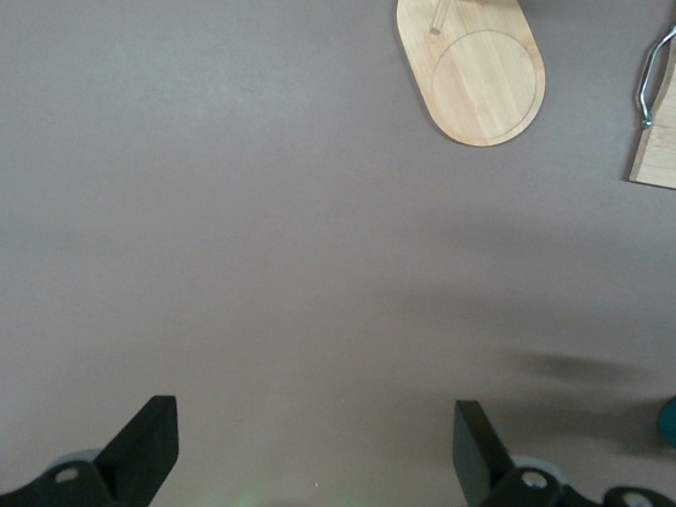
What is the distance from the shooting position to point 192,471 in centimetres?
68.0

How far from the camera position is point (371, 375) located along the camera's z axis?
2.067ft

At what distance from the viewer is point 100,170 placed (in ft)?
1.94

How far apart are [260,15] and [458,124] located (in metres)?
0.26

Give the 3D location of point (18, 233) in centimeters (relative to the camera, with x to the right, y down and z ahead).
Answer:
(-41.8, -2.6, 61.8)

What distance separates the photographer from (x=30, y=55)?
0.57 m

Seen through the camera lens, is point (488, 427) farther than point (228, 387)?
No

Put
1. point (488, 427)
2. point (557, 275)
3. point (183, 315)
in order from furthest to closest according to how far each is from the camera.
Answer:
point (183, 315), point (557, 275), point (488, 427)

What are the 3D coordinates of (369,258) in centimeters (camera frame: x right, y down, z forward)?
(4.0, 0.7, 59.5)

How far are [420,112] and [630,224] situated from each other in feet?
0.96

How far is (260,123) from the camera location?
56.7 centimetres

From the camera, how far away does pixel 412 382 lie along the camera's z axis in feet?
2.06

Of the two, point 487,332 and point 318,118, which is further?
point 487,332

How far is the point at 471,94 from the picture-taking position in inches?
21.04

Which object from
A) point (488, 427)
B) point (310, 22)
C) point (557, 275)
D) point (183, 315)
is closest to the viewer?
point (488, 427)

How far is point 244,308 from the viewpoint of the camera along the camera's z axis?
0.62 meters

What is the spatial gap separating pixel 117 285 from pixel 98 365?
12.2 cm

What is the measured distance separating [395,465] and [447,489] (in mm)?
83

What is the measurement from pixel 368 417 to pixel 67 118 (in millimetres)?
547

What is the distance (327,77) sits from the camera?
550 millimetres

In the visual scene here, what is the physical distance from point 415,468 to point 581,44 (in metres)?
0.58

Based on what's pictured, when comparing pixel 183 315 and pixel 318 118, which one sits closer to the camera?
pixel 318 118

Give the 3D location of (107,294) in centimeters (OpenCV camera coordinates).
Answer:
(-30.7, 5.4, 62.9)
